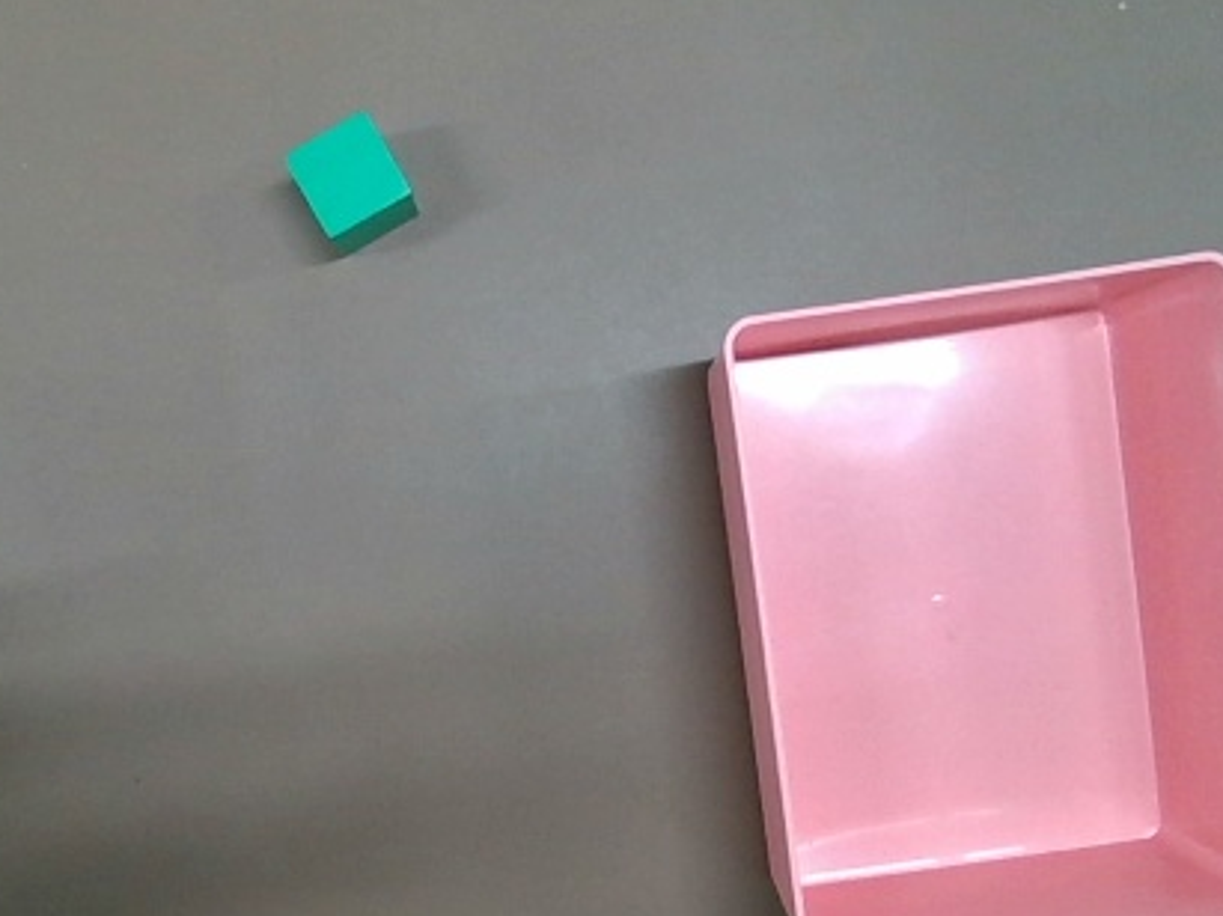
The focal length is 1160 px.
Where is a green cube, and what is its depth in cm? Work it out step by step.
Pixel: (355, 191)
Opposite edges: (324, 134), (380, 232)
Size in pixels = √((380 − 324)² + (232 − 134)²) = 113 px
Physical size ≈ 5.6 cm
Distance = focal length × physical size ÷ size in pixels = 1160 × 5.6 ÷ 113 = 57.5 cm
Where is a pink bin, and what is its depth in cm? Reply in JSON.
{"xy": [992, 489], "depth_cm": 63.2}
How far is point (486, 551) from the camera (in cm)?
64.0
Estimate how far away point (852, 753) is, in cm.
64.3
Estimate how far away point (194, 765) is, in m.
0.650
